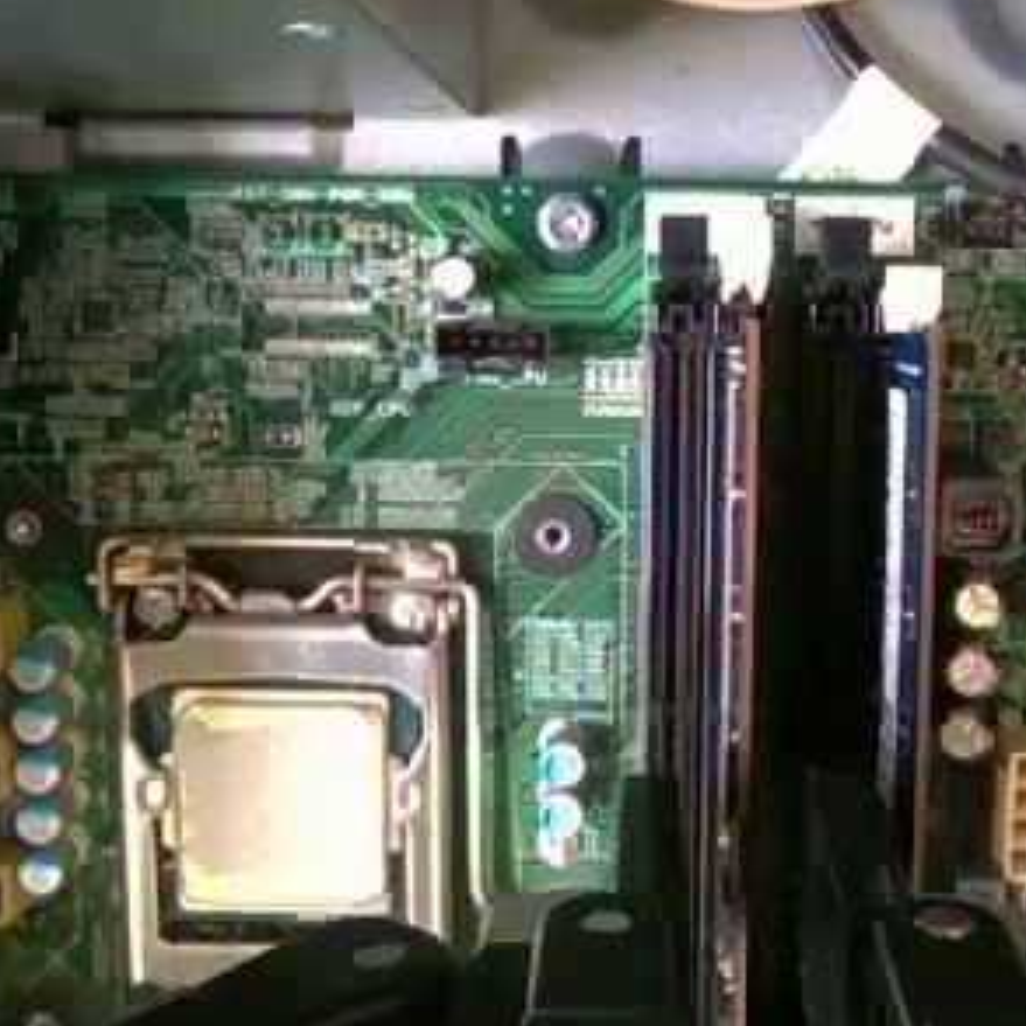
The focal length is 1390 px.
Estimate the width of the square silver processor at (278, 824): is it above 0.049 metres? (Y/N)
Answer:
N
Up or down: where is the CPU socket in the image relative to the square silver processor?
Answer:
up
